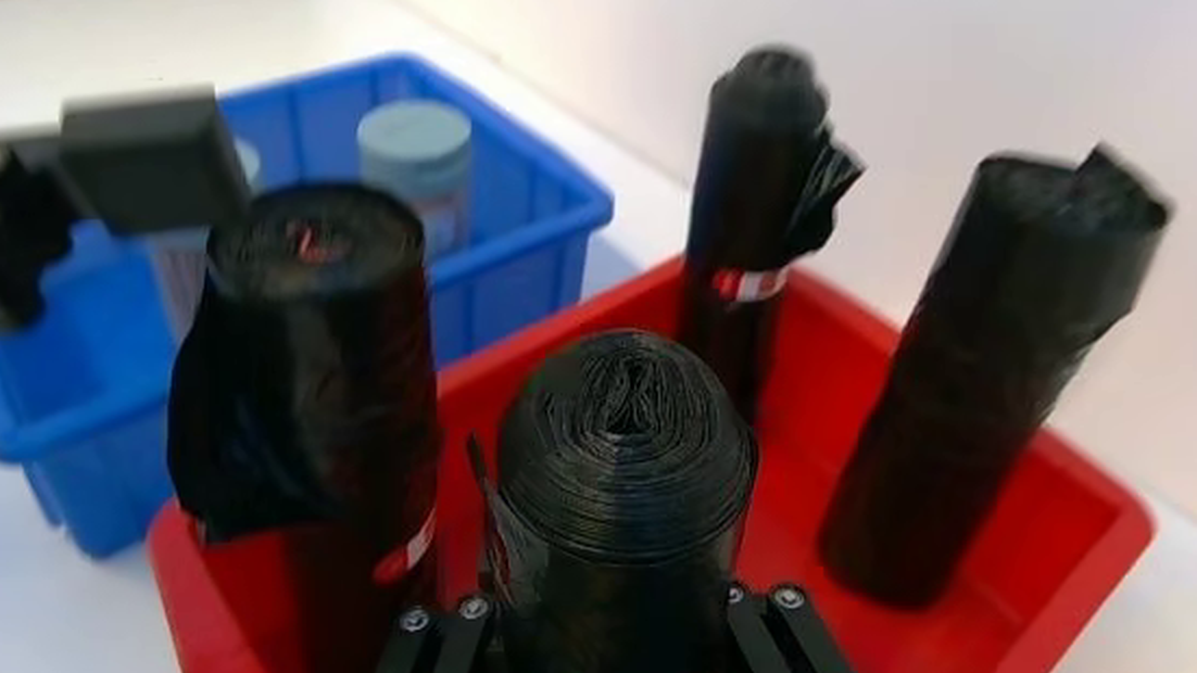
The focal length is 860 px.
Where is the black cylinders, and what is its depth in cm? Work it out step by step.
Position in the image: (765, 211)
Opposite edges: (692, 221), (824, 244)
Size in pixels = √((824 − 692)² + (244 − 221)²) = 134 px
Real size ≈ 4.4 cm
Depth = focal length × real size / size in pixels = 860 × 4.4 / 134 = 28.2 cm
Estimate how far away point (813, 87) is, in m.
0.263
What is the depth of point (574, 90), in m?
0.552
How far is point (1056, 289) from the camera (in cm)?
21.1
